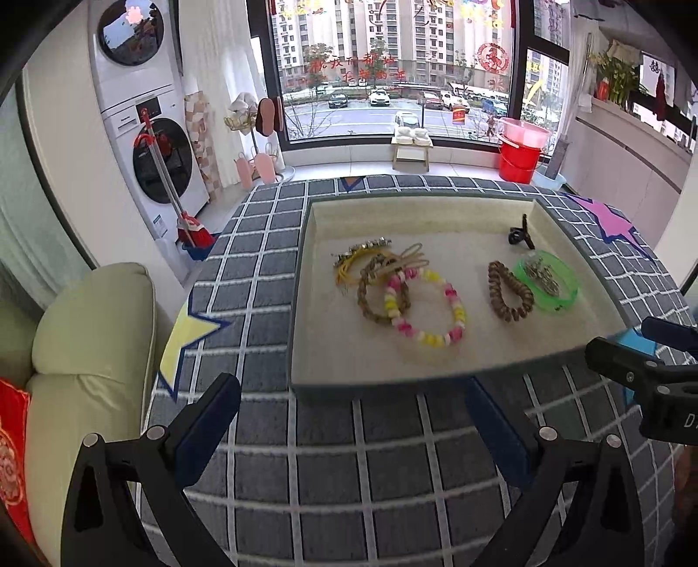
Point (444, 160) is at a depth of 1.715 metres.
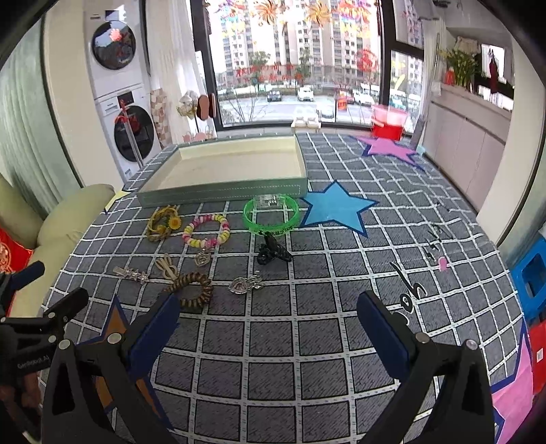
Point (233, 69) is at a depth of 1.595 metres.
